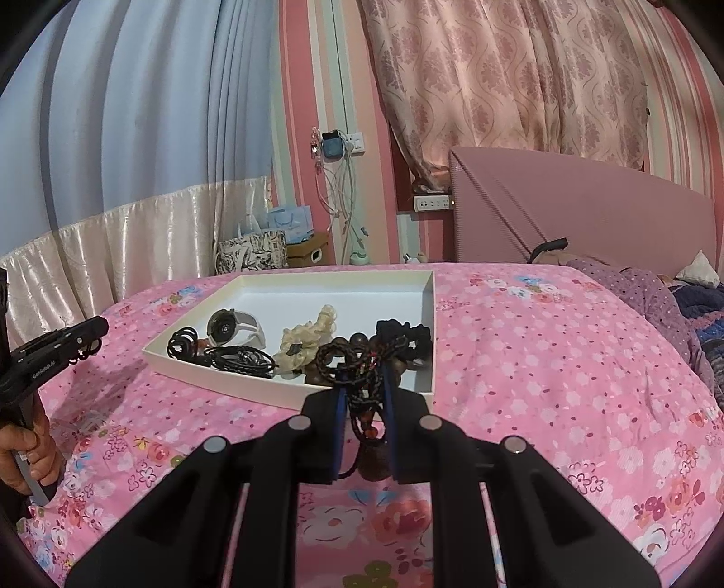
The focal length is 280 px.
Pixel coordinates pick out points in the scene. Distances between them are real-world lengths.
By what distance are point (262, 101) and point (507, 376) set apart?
132.0cm

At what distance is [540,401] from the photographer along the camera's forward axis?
0.18 m

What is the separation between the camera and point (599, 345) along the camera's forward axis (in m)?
0.22

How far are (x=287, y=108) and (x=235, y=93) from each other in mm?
317

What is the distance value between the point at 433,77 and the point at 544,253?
2.661 ft

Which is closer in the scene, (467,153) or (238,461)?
(238,461)

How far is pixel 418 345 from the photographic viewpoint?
25.0 cm

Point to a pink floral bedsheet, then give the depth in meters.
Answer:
(543, 362), 0.219 meters

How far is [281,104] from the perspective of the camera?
1.00m

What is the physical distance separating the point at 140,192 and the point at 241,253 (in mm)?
389

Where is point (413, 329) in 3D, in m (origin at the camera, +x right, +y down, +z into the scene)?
(0.049, 0.031, 0.266)

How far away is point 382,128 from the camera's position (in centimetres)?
98.5

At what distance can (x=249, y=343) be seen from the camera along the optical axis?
28.4 cm

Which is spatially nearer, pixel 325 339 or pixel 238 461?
pixel 238 461

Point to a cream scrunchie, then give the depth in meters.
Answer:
(307, 339), 0.265 meters

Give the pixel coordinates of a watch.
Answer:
(233,333)

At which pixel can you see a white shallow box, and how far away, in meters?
(226, 376), 0.219 meters

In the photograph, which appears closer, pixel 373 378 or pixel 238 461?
pixel 238 461

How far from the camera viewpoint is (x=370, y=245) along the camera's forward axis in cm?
120.2

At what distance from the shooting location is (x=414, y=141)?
94.6 centimetres

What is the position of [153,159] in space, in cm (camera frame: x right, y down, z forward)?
(-56.4, -37.1, 52.9)
